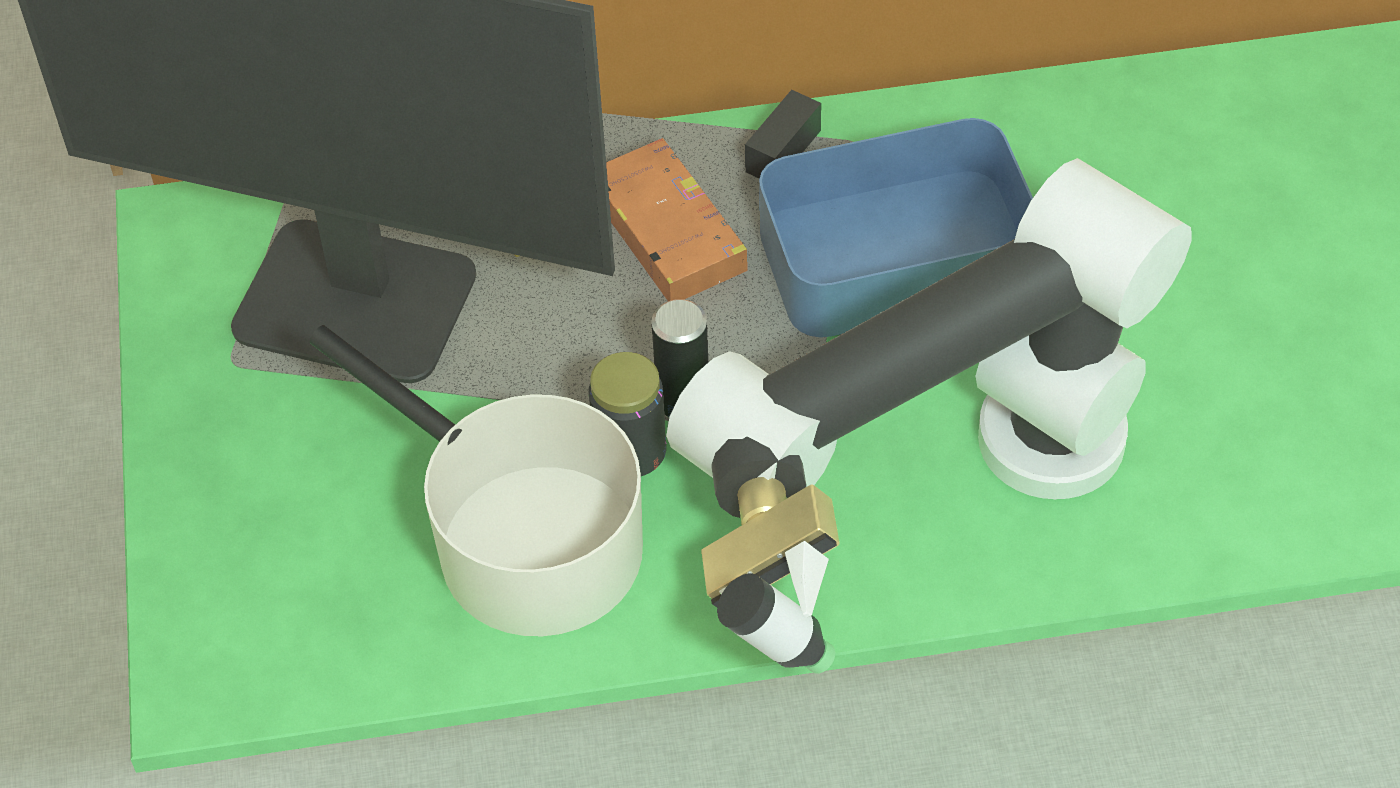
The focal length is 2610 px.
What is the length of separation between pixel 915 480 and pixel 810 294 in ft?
0.707

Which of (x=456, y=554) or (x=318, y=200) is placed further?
(x=318, y=200)

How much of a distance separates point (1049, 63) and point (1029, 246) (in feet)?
3.225

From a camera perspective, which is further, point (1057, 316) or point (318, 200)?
point (318, 200)

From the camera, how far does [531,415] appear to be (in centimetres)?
248.7

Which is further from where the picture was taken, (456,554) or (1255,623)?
(1255,623)

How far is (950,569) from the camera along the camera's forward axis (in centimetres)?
247.4

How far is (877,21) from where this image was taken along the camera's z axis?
3.169m

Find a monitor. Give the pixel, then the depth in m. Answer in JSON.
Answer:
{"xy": [351, 144], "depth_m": 2.471}

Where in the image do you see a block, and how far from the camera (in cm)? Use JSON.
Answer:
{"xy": [783, 132], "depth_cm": 275.2}

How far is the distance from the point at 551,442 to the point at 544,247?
188 millimetres

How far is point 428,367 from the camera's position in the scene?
2620 mm

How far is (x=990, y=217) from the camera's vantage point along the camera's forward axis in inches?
107.39

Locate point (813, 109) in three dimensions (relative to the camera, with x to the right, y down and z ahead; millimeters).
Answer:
(121, -302, 2771)

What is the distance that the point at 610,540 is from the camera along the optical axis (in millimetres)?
2365

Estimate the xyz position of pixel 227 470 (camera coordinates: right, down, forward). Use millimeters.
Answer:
(-465, 75, 2565)

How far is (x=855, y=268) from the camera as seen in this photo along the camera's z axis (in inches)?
105.95

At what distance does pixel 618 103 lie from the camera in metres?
3.214

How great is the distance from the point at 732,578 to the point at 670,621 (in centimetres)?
14.1
